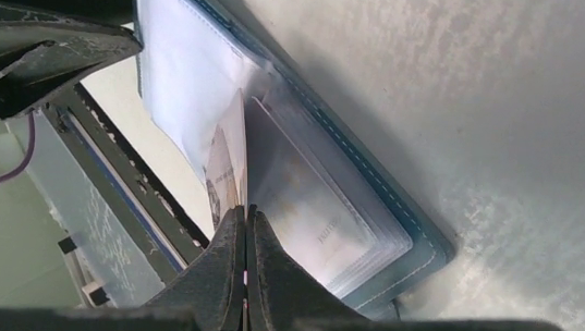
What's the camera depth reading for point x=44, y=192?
84.0 cm
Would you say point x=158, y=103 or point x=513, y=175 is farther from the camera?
point x=158, y=103
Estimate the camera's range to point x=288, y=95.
14.7 cm
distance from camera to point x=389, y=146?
13.4 cm
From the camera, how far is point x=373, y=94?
13.0 cm
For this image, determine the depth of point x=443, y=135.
11.9 cm
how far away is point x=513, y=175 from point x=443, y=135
1.8 cm
